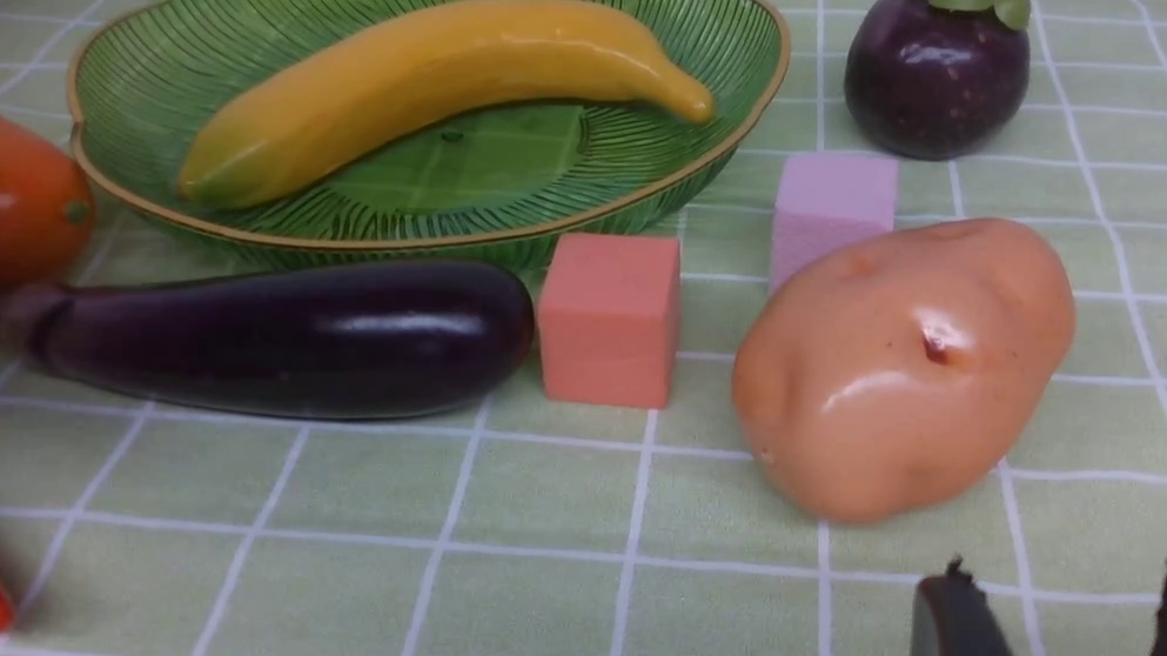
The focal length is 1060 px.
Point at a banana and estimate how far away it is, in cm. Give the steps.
Location: (460, 57)
Endpoints: (198, 132), (661, 47)
Size in pixels = sqrt((661 - 198)^2 + (132 - 47)^2) = 471 px
True size: about 15.7 cm
Depth = focal length * true size / size in pixels = 1060 * 15.7 / 471 = 35.3 cm
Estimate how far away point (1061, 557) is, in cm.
25.6
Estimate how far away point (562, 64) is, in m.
0.37
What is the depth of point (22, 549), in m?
0.27
